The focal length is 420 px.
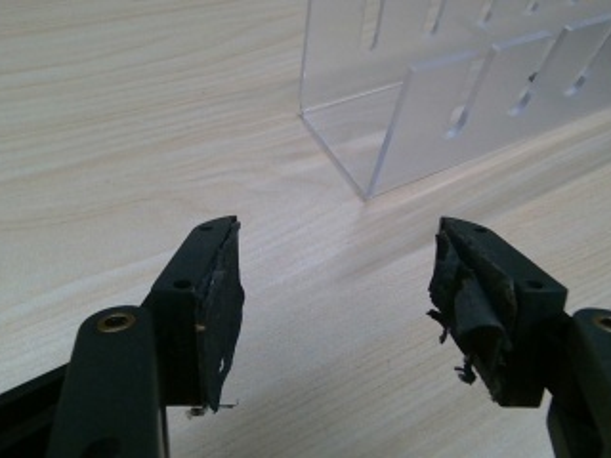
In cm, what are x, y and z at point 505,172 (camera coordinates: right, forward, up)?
(10.4, 21.6, 2.9)

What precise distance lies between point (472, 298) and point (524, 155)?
17.4 centimetres

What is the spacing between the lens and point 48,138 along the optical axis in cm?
20.2

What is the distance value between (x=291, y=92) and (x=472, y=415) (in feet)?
0.604

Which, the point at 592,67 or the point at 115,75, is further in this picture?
the point at 115,75

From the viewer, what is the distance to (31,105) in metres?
0.213

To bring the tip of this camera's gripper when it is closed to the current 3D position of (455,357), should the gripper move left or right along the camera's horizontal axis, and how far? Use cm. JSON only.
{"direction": "right", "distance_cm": 4.7}

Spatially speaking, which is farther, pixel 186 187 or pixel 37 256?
pixel 186 187

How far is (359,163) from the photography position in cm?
21.0

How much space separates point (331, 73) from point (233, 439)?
0.580 ft

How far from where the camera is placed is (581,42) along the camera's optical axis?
0.176 m

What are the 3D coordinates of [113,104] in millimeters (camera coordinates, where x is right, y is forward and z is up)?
(-102, 219, 67)

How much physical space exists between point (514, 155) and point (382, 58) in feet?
0.293

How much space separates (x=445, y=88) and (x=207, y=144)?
0.379 feet

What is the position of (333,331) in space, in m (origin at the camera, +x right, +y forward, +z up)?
(0.010, 0.158, -0.039)

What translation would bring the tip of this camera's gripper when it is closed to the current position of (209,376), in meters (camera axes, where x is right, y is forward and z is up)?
(-0.027, -0.039, -0.019)

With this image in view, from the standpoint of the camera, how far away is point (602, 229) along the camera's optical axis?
0.656 feet

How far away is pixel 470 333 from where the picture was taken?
82mm

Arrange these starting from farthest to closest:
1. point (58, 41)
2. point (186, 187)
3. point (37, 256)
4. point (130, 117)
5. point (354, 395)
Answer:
point (58, 41) → point (130, 117) → point (186, 187) → point (37, 256) → point (354, 395)

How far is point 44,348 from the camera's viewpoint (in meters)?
0.145

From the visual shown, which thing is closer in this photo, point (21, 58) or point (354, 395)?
point (354, 395)

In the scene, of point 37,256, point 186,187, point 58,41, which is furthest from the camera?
point 58,41

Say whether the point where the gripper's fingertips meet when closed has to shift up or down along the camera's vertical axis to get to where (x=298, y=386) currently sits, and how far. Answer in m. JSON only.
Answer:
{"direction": "down", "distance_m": 0.048}

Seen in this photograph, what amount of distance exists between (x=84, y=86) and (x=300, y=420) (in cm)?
20.5

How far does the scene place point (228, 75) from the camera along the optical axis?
0.794 feet

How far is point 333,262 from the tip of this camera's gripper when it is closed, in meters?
0.062

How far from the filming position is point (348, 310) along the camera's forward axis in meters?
0.163
